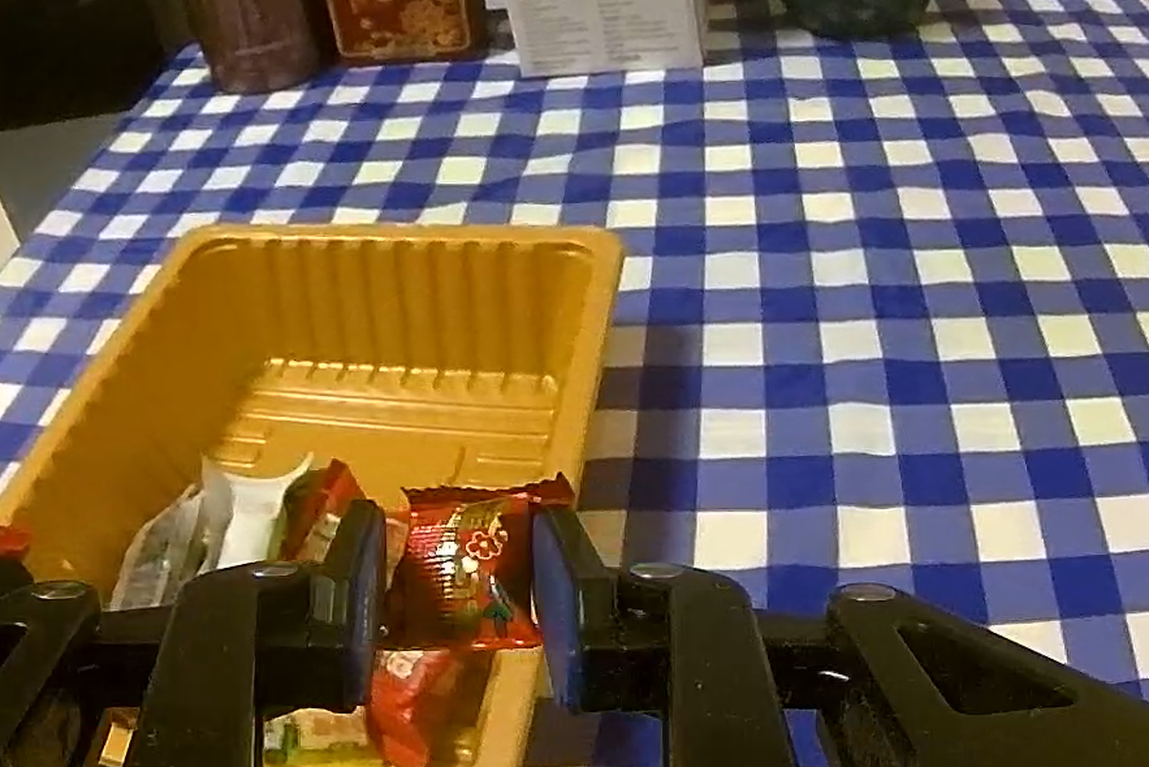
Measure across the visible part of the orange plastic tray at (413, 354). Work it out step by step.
True size ≈ 23.8 cm
Opposite edges: (40, 437), (612, 300)
Apparent size = √((612 - 40)² + (437 - 300)²) = 588 px
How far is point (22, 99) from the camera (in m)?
1.027
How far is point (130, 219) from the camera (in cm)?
62.8
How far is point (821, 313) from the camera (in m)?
0.439
